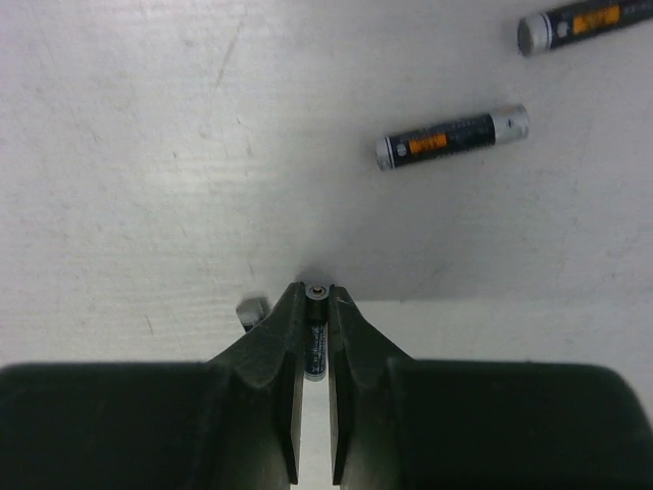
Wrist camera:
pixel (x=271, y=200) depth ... 13 cm
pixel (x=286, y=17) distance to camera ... 11 cm
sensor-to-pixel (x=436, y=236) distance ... 14 cm
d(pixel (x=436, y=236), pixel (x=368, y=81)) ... 6 cm
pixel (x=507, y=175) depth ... 13 cm
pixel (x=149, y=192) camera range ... 13 cm
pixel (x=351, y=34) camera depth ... 11 cm
